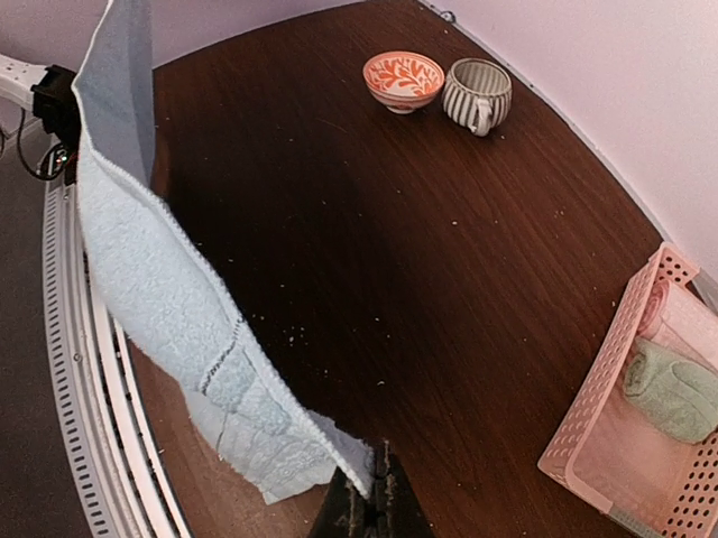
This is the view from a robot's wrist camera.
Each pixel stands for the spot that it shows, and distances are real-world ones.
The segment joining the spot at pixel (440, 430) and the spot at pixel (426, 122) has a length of 410 mm.
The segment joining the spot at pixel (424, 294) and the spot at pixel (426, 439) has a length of 153 mm.
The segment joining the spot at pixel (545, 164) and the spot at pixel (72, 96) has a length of 719 mm.
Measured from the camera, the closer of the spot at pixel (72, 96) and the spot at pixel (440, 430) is the spot at pixel (440, 430).
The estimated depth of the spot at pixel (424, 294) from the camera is 405 mm.
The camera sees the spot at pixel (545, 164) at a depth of 489 mm.
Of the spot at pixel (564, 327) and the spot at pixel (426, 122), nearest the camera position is the spot at pixel (564, 327).
